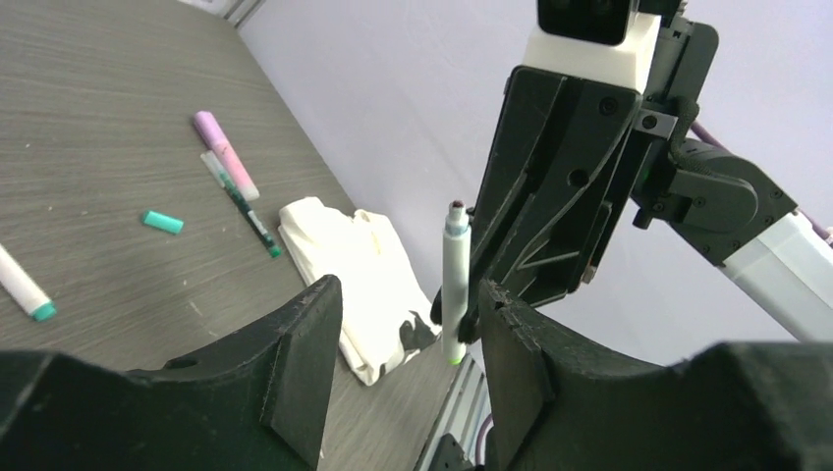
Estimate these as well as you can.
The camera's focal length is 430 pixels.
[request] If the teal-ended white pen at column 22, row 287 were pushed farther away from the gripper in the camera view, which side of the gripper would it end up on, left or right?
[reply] left
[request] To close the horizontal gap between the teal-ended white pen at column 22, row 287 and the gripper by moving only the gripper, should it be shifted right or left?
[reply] left
